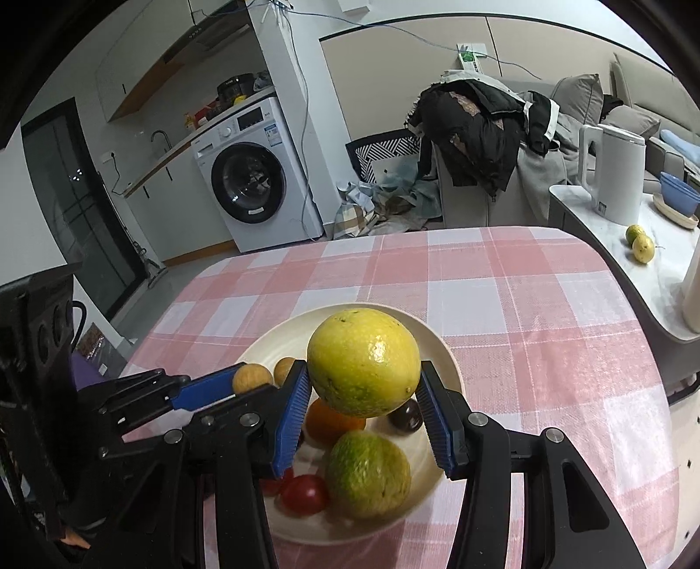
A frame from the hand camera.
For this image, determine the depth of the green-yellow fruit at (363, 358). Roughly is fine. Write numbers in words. ten centimetres
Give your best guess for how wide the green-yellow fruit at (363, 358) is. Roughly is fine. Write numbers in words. five centimetres
